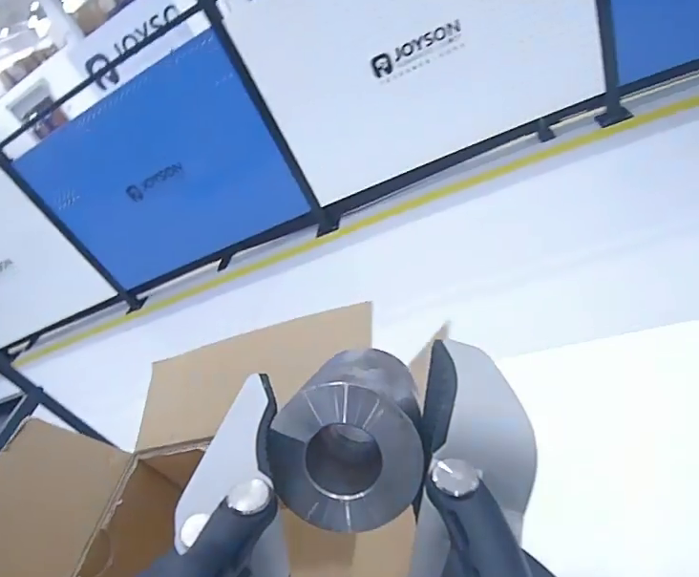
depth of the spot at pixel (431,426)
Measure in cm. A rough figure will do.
10 cm
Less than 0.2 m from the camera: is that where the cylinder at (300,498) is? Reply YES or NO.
YES
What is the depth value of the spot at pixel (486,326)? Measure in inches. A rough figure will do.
60 in
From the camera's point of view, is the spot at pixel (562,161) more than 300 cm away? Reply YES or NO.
NO
